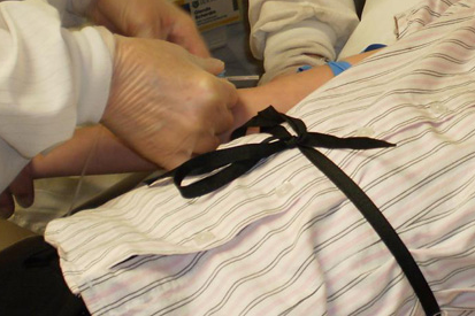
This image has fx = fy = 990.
I'd like the real length of the white sleeve cuff located at [91, 70], please. A rough figure will do. Tell me briefly.
I'd guess 8cm.
Which would the camera see as farther away: the black bow knot located at [255, 153] or the id badge? Tell me briefly.
The id badge is further.
What depth would a depth sensor at the camera report for the white sleeve cuff located at [91, 70]? A rough figure will do. Tell me briefly.
Estimated at 85cm.
Give me the direct distance from the black bow knot located at [255, 153] to the white sleeve cuff located at [91, 70]. A rough figure will do. Tell me briefly.
The distance is about 16cm.
